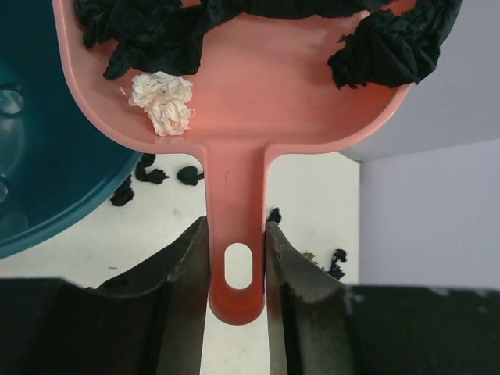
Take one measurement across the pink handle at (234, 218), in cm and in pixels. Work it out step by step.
Physical span ~ 8.2 cm
Opposite edges: (234, 144), (234, 324)
Span in the image = 324 - 144 = 180 px
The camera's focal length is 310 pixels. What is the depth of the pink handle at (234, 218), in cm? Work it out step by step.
Depth = focal length * physical span / span in the image = 310 * 8.2 / 180 = 14.1 cm
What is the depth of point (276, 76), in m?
0.139
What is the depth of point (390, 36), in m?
0.117
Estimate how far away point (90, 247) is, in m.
0.415
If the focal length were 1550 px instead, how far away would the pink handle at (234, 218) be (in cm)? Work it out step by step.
Depth = focal length * physical span / span in the image = 1550 * 8.2 / 180 = 70.6 cm
